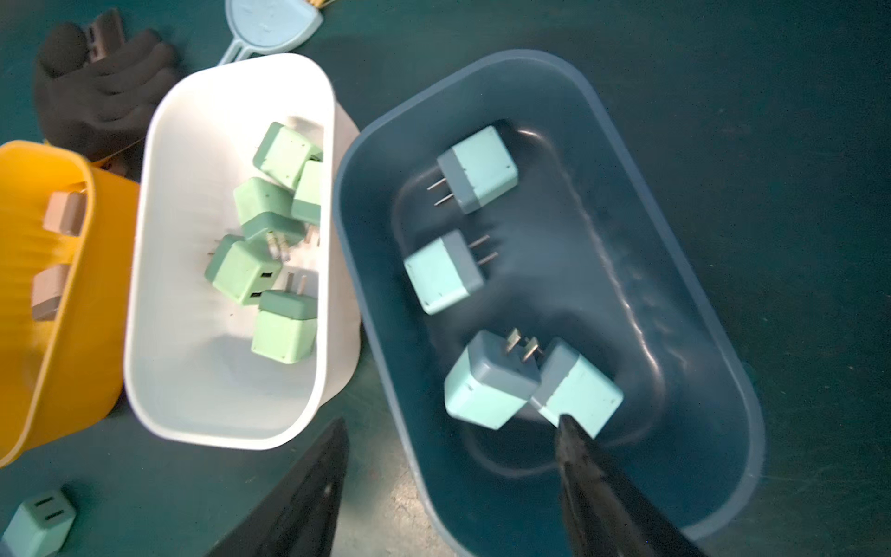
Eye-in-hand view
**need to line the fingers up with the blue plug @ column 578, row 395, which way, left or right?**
Right.

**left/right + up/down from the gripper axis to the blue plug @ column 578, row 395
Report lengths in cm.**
7.6 centimeters to the right / 6.3 centimeters down.

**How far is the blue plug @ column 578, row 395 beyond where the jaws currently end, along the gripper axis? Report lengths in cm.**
7.7 centimeters.

